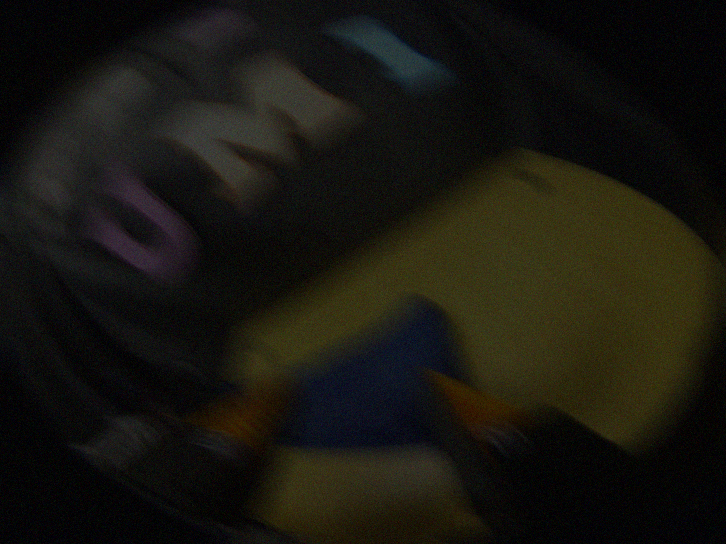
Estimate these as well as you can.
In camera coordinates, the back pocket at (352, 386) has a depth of 0.33 meters.
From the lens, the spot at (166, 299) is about 0.56 meters away.
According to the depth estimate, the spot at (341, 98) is 0.40 meters from the camera.
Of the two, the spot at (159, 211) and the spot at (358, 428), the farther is the spot at (159, 211).
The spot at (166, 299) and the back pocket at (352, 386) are 0.64 meters apart.
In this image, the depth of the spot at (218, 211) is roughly 0.49 meters.
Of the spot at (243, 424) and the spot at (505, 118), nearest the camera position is the spot at (243, 424).
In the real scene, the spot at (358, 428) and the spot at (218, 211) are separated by 0.57 meters, point to point.
